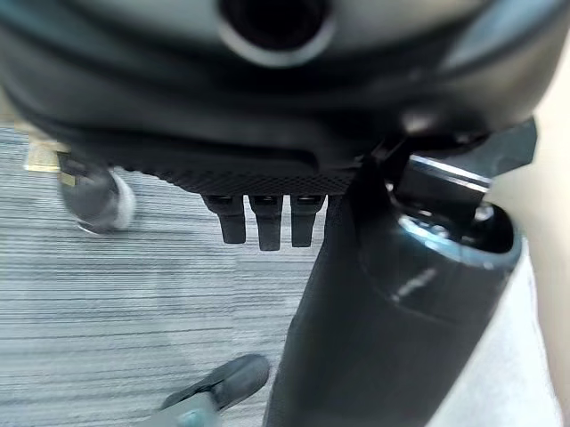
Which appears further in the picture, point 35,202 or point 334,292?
point 35,202

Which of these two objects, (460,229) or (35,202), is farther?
(35,202)

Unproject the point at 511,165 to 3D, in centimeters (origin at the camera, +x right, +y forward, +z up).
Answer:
(5.1, 6.5, 1.4)

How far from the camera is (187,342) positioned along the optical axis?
1.758ft

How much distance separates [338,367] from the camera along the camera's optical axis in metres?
0.075

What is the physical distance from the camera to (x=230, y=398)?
473 mm

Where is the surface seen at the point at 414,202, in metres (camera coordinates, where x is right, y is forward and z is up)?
(0.027, 0.063, 0.005)

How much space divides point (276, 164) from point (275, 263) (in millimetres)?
542

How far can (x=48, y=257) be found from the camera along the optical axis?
0.510m

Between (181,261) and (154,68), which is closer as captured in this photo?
(154,68)

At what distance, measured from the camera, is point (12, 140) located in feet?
1.737

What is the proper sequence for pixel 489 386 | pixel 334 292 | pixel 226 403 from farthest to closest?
pixel 226 403, pixel 489 386, pixel 334 292

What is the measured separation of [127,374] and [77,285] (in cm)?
19.4

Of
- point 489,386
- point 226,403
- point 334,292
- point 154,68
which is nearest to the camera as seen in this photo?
point 154,68

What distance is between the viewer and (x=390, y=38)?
47 mm

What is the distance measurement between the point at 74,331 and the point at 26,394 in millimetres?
127

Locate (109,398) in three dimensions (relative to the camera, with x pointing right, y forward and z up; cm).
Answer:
(-34.3, 49.1, -31.8)

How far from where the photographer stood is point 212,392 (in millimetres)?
461

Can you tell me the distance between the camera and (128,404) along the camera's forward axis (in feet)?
1.624

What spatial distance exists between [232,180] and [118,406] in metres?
0.620

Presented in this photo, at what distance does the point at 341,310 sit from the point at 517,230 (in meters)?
0.045

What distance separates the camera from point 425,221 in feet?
0.208

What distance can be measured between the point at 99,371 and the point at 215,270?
268mm
